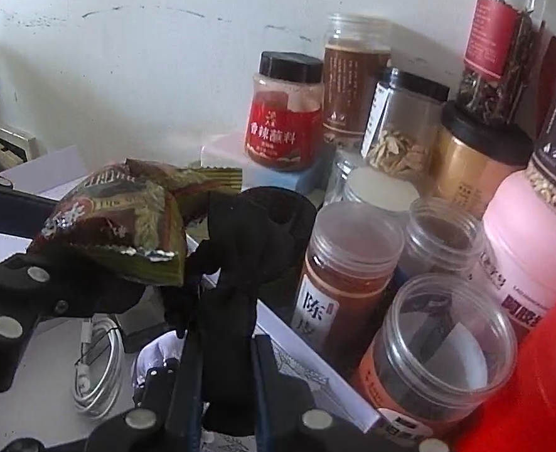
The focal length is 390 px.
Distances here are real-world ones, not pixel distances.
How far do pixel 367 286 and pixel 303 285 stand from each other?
47mm

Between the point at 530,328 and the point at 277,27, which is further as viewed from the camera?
the point at 277,27

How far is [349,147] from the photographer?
0.339 metres

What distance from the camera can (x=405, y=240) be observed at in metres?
0.242

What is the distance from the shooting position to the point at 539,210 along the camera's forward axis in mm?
201

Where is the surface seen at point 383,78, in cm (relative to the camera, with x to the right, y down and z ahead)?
(8.7, -11.7, 28.3)

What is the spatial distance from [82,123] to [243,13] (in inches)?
14.97

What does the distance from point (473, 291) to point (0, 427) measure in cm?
33.7

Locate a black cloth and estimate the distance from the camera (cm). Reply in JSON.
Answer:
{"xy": [237, 311], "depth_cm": 12.9}

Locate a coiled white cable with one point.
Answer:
(102,373)

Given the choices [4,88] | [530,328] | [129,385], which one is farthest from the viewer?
[4,88]

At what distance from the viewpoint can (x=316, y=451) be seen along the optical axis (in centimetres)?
6.9

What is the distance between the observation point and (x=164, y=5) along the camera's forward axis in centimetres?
40.6

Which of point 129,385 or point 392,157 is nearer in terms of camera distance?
point 129,385

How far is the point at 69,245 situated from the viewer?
110 mm

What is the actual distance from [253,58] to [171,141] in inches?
7.29

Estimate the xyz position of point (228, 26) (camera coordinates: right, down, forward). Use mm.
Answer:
(-49, -223, 387)

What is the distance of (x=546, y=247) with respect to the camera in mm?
194

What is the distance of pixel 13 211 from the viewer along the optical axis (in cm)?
14.0
